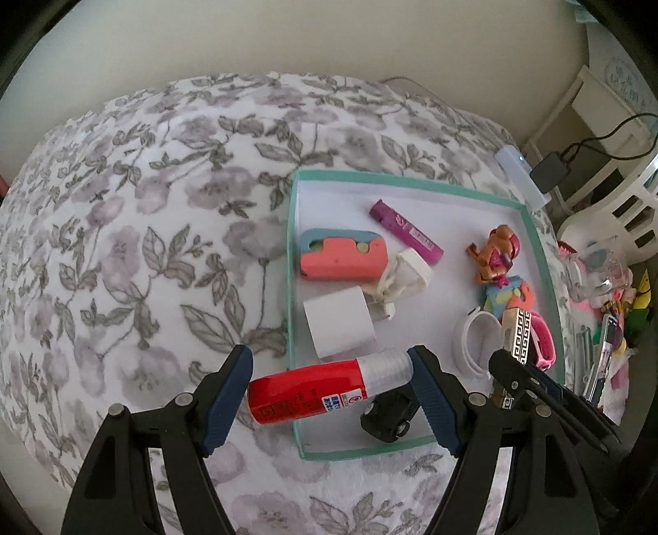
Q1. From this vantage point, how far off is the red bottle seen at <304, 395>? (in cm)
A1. 9.6 cm

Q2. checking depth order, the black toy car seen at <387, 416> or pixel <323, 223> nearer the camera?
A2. The black toy car seen at <387, 416>

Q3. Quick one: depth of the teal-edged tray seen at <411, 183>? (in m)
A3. 0.230 m

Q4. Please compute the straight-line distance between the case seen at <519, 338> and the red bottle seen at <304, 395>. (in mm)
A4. 153 mm

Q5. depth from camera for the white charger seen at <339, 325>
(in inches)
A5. 6.7 in

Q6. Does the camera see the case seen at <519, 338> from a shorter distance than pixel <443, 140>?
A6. Yes

